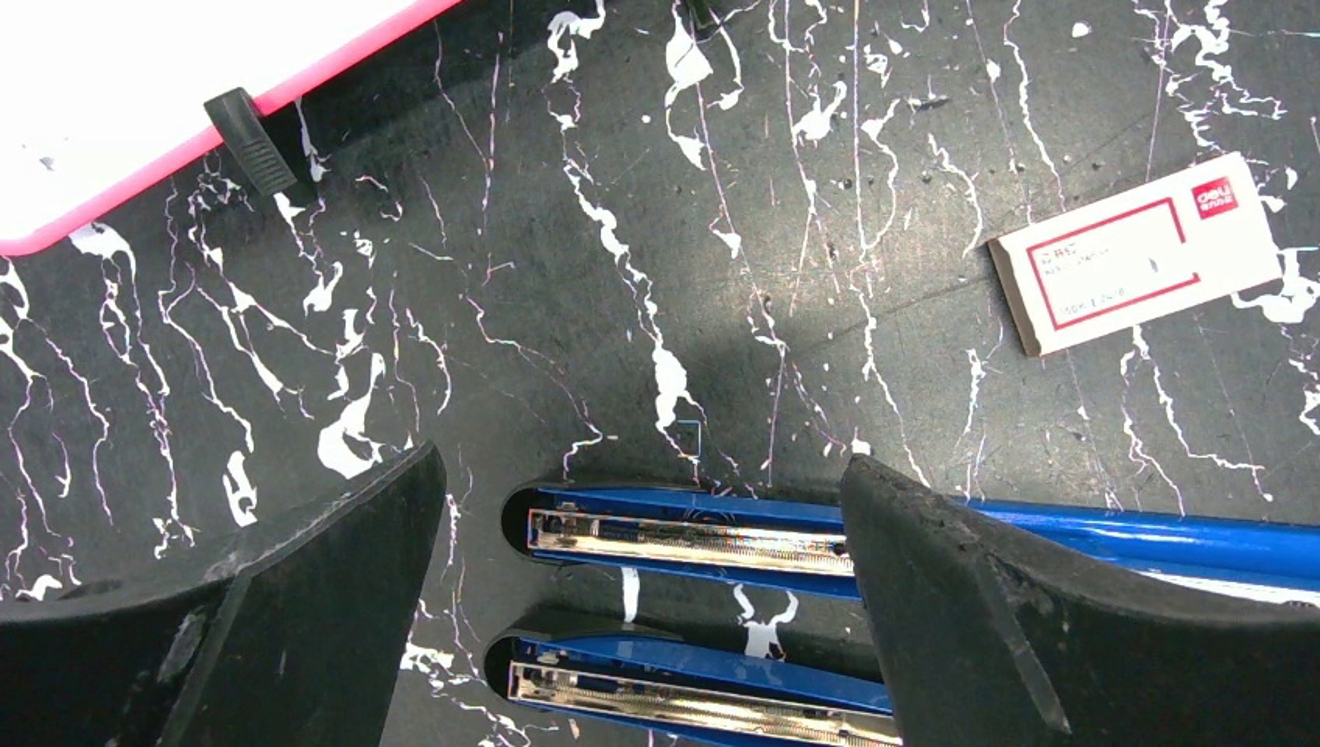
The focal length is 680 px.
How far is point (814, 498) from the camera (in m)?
0.23
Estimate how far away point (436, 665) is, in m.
0.26
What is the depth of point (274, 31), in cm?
19.5
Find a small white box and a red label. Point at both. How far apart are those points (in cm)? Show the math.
Small white box: pixel (1166, 248), depth ≈ 19.5 cm
Red label: pixel (1211, 195), depth ≈ 19.2 cm
Gap in the image plane ≈ 1.8 cm
Depth gap = 19.5 − 19.2 = 0.3 cm
Total distance = √(gap in the image plane² + depth gap²) = √(1.8² + 0.3²) = 1.8 cm
